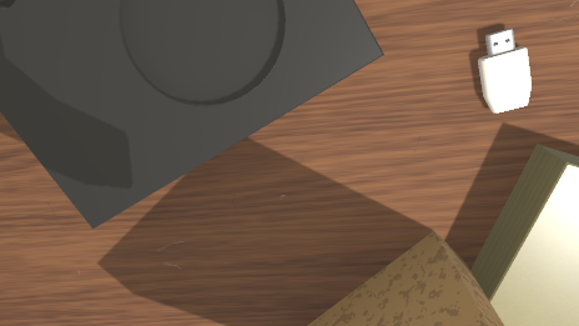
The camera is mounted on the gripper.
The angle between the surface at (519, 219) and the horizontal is 90°.
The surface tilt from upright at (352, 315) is 0°.
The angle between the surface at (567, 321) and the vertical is 90°.
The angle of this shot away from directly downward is 20°.
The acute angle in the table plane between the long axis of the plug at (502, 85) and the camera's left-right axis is 74°.
